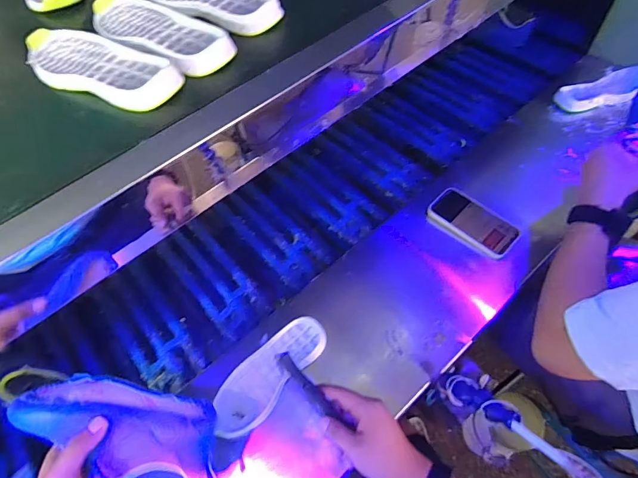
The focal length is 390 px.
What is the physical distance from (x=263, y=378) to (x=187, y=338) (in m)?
0.188

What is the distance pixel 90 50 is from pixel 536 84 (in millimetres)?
1022

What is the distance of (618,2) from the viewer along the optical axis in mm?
888

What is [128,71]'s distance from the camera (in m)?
0.444

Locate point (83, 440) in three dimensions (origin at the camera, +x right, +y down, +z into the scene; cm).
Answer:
(-22.9, 19.6, 37.5)

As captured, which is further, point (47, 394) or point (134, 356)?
point (134, 356)

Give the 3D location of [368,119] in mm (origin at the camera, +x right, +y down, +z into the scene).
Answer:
(120, -291, 940)

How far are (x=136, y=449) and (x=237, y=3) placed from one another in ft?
1.797

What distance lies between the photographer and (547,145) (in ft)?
2.653

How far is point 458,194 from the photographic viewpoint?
2.390 ft

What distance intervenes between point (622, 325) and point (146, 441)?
53.3cm

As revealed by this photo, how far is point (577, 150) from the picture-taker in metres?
0.790

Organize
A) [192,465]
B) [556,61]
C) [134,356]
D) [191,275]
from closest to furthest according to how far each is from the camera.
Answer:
[192,465], [134,356], [191,275], [556,61]

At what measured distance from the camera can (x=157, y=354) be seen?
0.664 meters

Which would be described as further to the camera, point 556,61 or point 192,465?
point 556,61

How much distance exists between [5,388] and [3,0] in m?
0.729

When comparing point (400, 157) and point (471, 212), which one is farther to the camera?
point (400, 157)

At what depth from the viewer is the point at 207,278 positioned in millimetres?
744

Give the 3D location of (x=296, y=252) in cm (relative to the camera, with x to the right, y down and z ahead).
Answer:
(-4.3, 2.6, 75.0)

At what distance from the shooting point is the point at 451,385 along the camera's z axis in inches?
19.98

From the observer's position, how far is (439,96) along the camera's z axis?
0.989m

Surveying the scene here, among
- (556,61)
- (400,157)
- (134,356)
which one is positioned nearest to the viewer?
(134,356)

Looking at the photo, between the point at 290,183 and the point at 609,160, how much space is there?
609 mm
